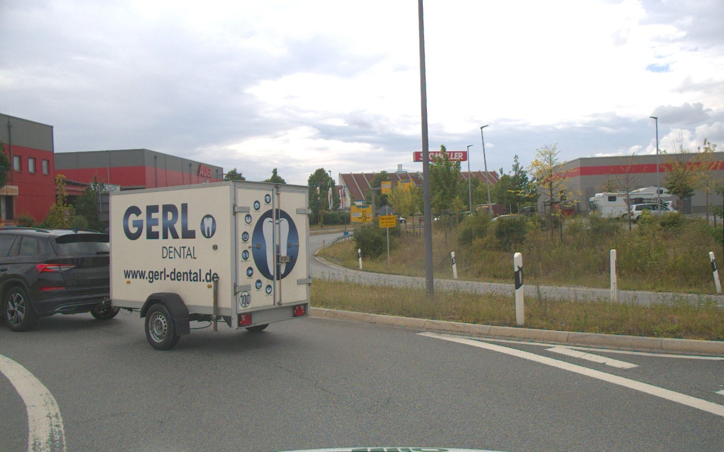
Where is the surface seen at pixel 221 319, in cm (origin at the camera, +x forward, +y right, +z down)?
(857, -206, 130)

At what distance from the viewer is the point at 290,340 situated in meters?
8.55

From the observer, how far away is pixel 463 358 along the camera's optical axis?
6942 mm

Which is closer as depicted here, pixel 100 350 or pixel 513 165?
pixel 100 350

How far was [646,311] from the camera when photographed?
9.92m

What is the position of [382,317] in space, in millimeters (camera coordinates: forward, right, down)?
(9896, 232, 1477)

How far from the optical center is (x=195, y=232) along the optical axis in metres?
7.91

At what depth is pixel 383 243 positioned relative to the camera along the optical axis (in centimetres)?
4364

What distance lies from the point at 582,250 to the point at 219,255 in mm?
19285

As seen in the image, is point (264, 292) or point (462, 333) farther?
point (462, 333)

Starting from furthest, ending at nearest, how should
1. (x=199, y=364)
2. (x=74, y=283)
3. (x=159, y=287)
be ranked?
(x=74, y=283) → (x=159, y=287) → (x=199, y=364)

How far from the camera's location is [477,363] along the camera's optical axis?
6.70m

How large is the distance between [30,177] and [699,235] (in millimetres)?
60456

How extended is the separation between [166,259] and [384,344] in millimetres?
3142

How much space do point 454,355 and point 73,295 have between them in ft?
20.3

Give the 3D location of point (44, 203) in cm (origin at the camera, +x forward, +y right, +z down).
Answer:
(6305, -3350, -187)

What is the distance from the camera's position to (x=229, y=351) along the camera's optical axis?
7702mm

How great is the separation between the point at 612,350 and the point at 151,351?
228 inches

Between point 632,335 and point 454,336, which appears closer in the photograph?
point 632,335

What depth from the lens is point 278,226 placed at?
7.63 m

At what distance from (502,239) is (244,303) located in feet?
74.2

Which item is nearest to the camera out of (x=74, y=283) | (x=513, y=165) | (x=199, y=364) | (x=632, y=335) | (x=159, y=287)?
(x=199, y=364)

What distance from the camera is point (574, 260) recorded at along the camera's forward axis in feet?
75.1
